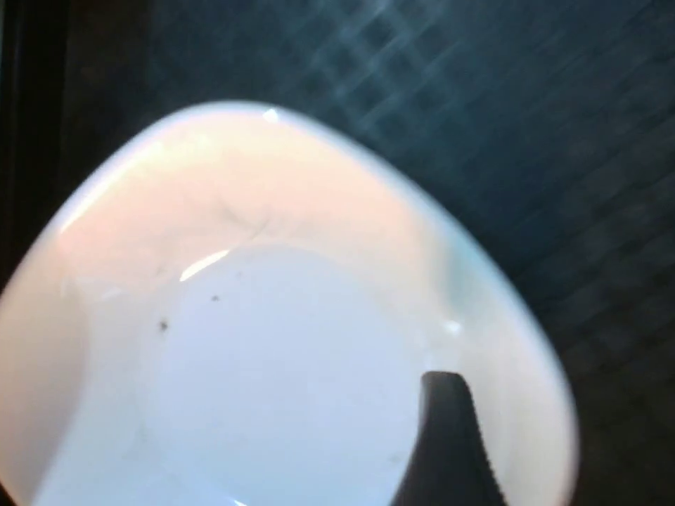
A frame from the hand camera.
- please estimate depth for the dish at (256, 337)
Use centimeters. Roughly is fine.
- around 16 cm
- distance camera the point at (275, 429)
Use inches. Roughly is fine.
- around 6 in
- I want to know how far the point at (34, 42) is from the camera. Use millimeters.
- around 171 mm
